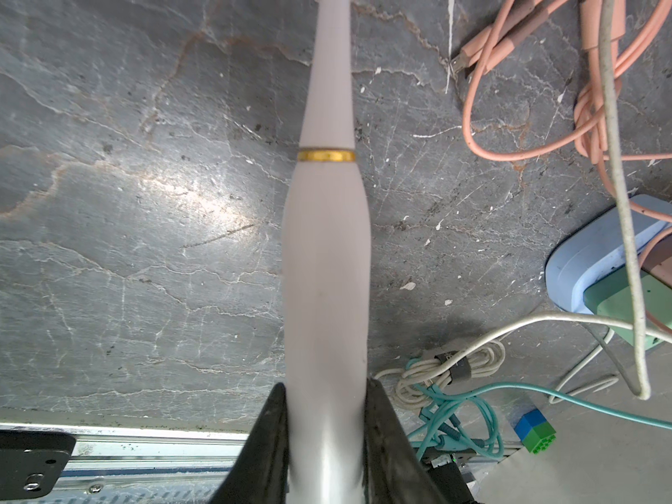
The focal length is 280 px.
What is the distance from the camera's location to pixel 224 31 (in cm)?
10.1

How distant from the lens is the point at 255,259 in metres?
0.163

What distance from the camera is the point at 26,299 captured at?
136 millimetres

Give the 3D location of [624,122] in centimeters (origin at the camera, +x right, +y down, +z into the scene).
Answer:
(18.9, -7.9, 18.7)

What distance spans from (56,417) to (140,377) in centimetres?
6.2

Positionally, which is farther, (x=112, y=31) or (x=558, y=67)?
(x=558, y=67)

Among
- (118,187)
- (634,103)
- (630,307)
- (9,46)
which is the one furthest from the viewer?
(630,307)

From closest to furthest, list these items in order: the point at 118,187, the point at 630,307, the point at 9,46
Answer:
the point at 9,46, the point at 118,187, the point at 630,307

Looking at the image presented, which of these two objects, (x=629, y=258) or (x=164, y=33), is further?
(x=629, y=258)

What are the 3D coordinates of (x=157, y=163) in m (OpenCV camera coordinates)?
(-0.078, -0.036, 0.119)

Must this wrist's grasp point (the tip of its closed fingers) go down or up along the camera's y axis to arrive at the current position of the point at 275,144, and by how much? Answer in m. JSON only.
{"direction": "up", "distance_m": 0.094}

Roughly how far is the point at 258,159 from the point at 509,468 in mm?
859

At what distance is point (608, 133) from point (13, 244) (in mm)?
264

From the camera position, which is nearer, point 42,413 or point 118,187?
point 118,187

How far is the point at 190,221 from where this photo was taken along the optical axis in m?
0.138

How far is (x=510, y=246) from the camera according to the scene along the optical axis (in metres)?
0.227

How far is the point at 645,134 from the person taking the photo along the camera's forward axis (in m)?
0.199

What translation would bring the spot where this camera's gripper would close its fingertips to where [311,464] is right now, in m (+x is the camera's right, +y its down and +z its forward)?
(-0.004, 0.006, -0.021)

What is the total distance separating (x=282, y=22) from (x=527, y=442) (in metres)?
0.687

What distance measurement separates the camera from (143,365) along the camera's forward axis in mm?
184

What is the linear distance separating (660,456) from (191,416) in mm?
778

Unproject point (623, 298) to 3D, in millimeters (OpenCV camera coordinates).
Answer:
(215, 33, 220)

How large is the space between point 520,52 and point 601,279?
7.50 inches

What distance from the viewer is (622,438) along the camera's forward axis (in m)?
0.565

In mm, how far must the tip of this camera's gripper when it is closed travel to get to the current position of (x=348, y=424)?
24

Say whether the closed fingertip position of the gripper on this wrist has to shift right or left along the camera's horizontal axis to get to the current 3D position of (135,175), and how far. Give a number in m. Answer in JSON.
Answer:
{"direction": "left", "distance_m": 0.085}

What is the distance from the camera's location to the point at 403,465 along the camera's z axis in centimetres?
6.6
